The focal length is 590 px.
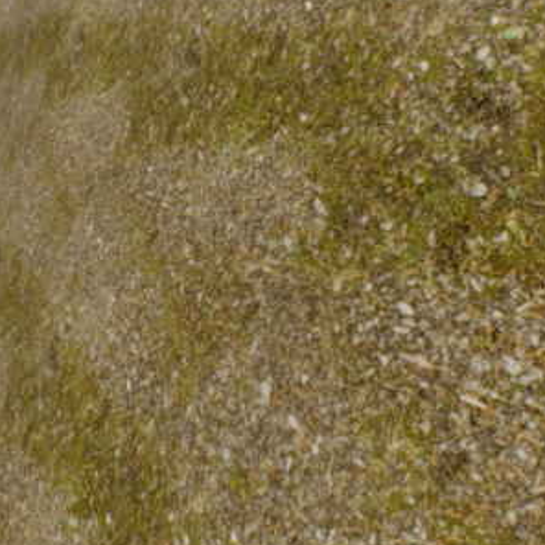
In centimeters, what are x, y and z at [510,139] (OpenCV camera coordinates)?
(111, -64, 294)

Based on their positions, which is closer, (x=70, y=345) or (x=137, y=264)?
(x=137, y=264)

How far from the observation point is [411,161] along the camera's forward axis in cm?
328

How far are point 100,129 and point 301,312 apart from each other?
389cm

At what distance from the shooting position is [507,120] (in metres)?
2.98

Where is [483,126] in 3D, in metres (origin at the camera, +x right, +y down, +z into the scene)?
(1.03, -0.74, 3.06)

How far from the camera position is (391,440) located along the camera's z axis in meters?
2.87

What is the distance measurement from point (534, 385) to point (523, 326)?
0.25m

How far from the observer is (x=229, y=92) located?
4.67 m

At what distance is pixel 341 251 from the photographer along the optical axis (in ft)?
11.2

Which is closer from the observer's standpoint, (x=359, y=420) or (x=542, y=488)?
(x=542, y=488)

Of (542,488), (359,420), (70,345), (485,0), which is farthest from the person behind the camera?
(70,345)

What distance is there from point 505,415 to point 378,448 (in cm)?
60

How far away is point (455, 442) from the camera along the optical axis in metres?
2.68

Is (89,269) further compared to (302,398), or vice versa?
(89,269)

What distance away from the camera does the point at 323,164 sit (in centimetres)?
372

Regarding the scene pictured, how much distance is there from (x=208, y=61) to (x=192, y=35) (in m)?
0.58

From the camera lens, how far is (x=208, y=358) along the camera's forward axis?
12.7 ft

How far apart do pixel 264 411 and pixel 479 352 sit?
127 cm

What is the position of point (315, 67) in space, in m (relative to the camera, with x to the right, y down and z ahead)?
(0.28, -1.42, 4.06)

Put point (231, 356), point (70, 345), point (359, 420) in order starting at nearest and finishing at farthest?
1. point (359, 420)
2. point (231, 356)
3. point (70, 345)

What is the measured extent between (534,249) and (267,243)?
1.61 metres

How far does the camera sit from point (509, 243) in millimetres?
2812
